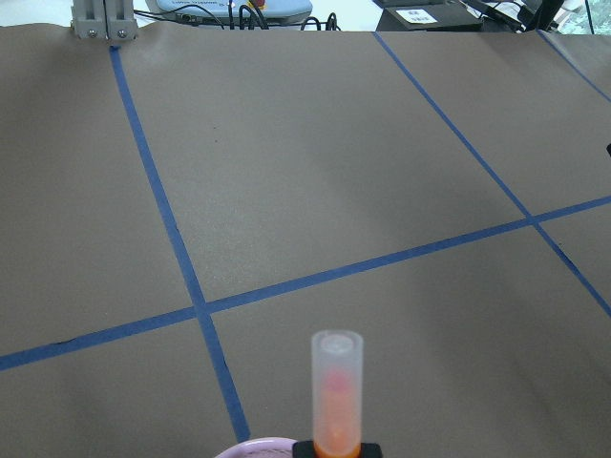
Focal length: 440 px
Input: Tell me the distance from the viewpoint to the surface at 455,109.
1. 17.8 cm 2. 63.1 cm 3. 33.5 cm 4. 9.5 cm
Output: 2. 63.1 cm
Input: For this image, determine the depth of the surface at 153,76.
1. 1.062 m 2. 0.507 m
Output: 2. 0.507 m
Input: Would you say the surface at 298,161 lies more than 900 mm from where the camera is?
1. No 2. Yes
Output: 1. No
